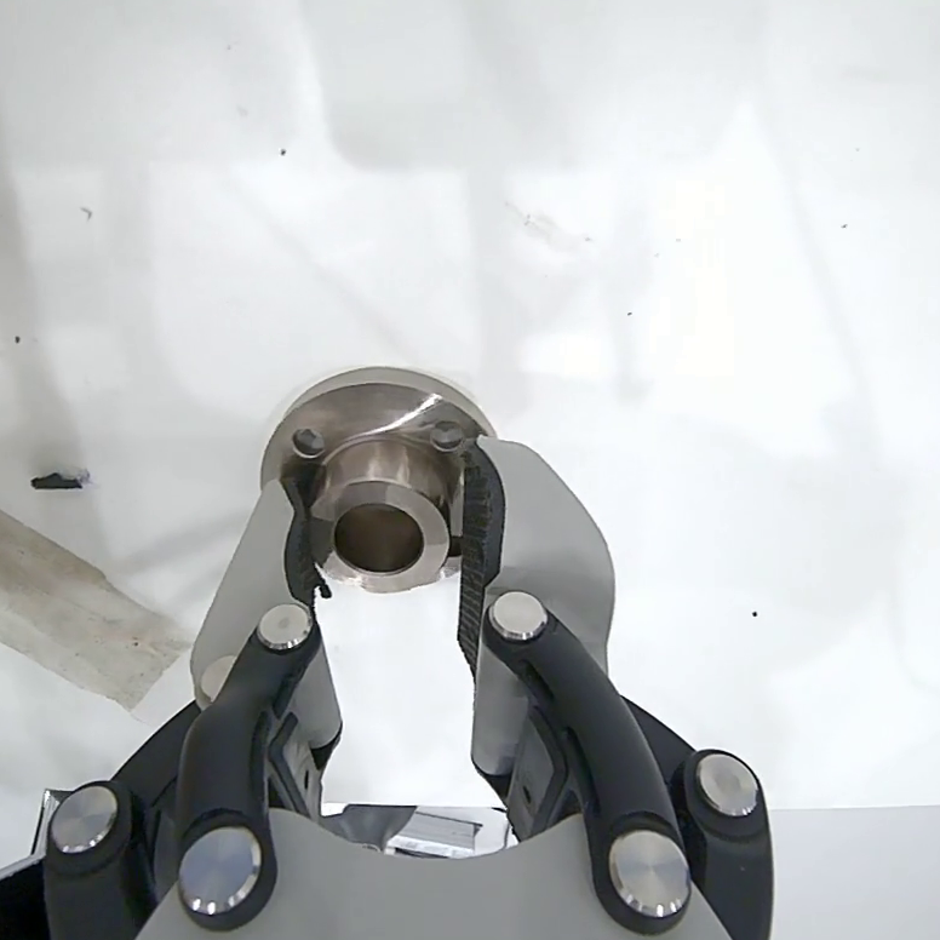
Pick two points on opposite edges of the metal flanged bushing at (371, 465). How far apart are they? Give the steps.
Real span ≈ 4.3 cm
Opposite edges: (341, 579), (397, 370)
Span in pixels = sqrt((397 - 341)^2 + (579 - 370)^2) = 216 px
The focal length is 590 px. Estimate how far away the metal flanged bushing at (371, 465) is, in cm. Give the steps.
Distance = focal length * real span / span in pixels = 590 * 4.3 / 216 = 11.7 cm
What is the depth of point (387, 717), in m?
0.189
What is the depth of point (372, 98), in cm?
9.9
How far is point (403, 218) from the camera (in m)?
0.110
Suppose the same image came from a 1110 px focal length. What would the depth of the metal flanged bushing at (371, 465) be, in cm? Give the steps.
Distance = focal length * real span / span in pixels = 1110 * 4.3 / 216 = 22.1 cm
